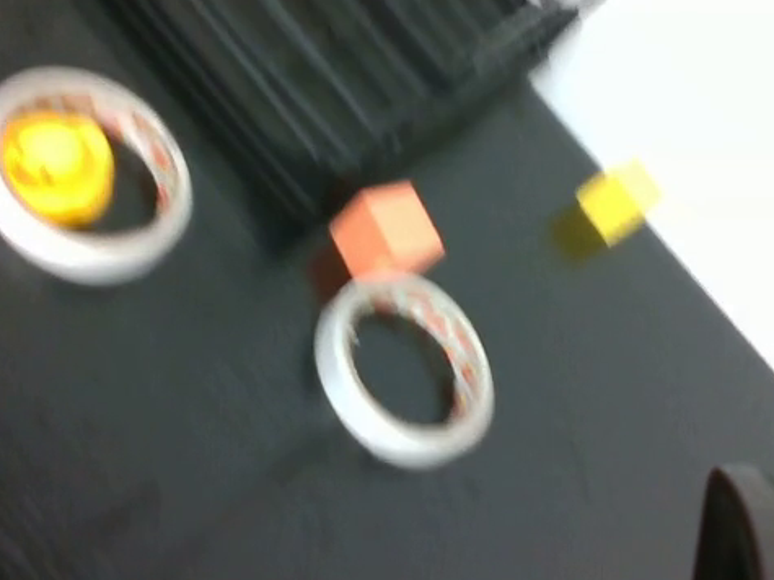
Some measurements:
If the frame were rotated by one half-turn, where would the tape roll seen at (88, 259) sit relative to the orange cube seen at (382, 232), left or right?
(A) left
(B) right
(B)
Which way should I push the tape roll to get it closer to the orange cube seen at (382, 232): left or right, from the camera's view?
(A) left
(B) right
(B)
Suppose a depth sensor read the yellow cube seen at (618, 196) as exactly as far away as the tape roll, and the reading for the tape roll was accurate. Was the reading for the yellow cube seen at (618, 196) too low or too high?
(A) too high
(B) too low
(B)
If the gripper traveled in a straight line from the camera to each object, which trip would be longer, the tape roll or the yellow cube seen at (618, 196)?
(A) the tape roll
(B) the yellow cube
(B)
